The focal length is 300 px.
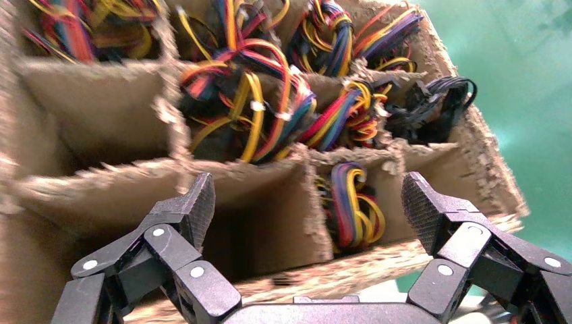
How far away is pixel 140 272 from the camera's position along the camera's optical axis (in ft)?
0.297

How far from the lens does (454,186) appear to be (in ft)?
1.039

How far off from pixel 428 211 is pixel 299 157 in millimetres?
127

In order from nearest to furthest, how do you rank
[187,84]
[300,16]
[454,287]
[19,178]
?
[454,287] < [19,178] < [187,84] < [300,16]

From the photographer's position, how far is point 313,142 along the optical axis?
25.3cm

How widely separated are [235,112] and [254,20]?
9.0 centimetres

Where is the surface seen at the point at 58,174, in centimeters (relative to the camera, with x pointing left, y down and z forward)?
(19.0, 0.8, 24.2)

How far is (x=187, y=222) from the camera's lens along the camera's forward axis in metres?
0.110

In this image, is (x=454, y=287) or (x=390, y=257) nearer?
(x=454, y=287)

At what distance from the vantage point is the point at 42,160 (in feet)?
0.697

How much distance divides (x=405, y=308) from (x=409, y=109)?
243 millimetres

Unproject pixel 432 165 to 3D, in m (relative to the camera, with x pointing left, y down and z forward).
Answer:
(-0.165, 0.001, 0.335)

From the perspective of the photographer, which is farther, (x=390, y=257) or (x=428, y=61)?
(x=428, y=61)

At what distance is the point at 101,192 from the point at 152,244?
0.132 metres

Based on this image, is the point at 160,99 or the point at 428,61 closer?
the point at 160,99

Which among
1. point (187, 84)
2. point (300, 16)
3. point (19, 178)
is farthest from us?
point (300, 16)

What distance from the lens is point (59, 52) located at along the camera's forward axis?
203 millimetres

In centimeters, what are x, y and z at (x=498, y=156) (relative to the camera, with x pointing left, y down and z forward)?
(-20.6, -0.9, 28.5)

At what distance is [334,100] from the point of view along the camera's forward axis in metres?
0.273

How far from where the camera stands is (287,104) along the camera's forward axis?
0.690 ft

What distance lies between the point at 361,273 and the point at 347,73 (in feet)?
0.585

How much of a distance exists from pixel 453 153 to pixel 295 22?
21.6 cm

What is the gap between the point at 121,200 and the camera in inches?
8.57
